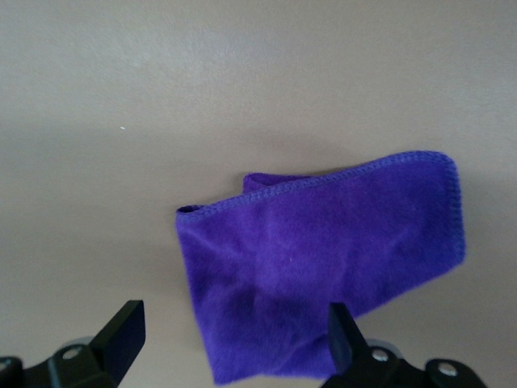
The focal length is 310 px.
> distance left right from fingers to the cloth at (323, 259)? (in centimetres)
4.8 cm right.
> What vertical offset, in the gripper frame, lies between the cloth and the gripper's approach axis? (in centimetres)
1.9 cm up.
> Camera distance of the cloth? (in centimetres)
18.5 cm.
